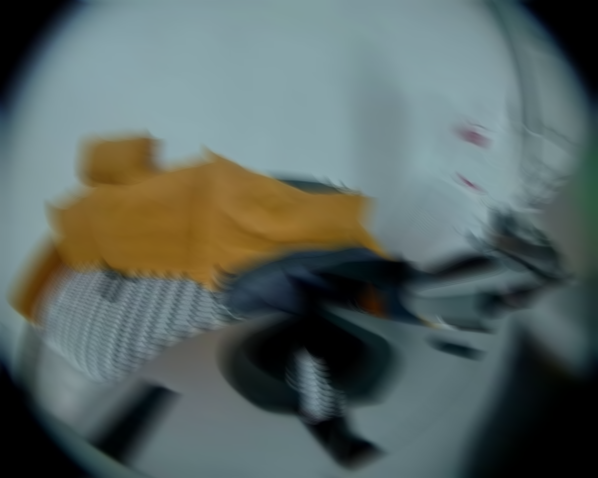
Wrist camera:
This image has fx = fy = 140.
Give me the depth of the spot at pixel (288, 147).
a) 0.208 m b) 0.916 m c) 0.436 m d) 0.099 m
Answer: c
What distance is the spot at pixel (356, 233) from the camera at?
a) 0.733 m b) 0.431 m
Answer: b
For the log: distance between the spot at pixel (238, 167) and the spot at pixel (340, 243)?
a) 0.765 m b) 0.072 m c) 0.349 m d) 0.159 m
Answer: c
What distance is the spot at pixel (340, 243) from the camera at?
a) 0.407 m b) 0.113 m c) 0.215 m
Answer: a
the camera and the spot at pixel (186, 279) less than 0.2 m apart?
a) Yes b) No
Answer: b
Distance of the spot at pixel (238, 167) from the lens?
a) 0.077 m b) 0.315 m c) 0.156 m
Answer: b
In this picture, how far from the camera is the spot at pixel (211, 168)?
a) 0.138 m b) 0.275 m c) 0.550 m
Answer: b
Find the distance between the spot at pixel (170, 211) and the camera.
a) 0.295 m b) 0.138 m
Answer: a
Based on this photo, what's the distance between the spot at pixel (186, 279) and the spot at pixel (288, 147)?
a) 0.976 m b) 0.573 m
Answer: b
